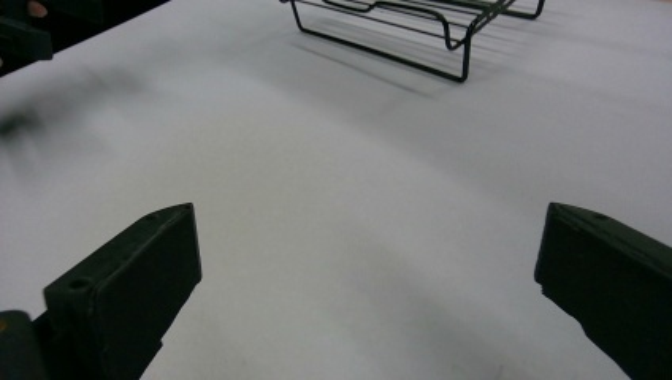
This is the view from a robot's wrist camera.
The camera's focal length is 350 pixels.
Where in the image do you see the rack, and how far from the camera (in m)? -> <411, 30>, 0.321 meters
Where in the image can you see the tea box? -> no tea box in view
